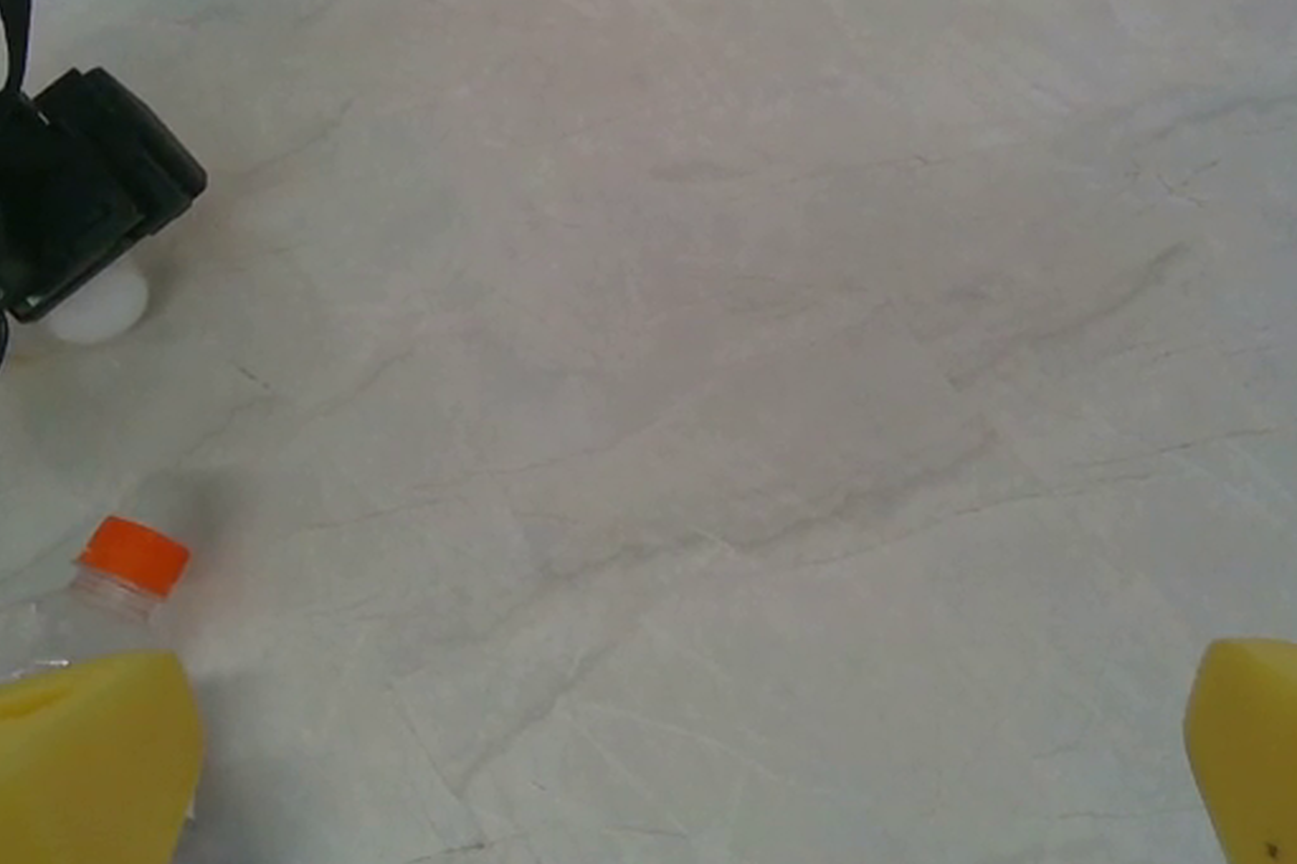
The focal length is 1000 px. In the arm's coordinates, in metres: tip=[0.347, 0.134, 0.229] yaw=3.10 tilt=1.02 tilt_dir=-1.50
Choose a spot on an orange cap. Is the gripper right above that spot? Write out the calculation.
Orange cap: pixel (122, 548)
Where the gripper would land: (825, 848)
Gap right in the image ≈ -0.215 m
Gap up in the image ≈ 0.086 m
Image right, in the arm's axes = (cos(yaw), sin(yaw)) = (cos(3.10), sin(3.10)) = (-0.999, 0.042)
Image up, in the arm's axes = (-sin(yaw), cos(yaw)) = (-0.042, -0.999)
Move = gap right × image right + gap up × image up = -0.215 × (-0.999, 0.042) + 0.086 × (-0.042, -0.999) = (0.211, -0.095) m
Goal = tip + move = (0.347, 0.134) + (0.211, -0.095) = (0.558, 0.039) m
Length of the move = √(0.211² + (-0.095)²) = 0.231 m
Lined up (within 0.02 m)? 0.231 ≥ 0.02, so no
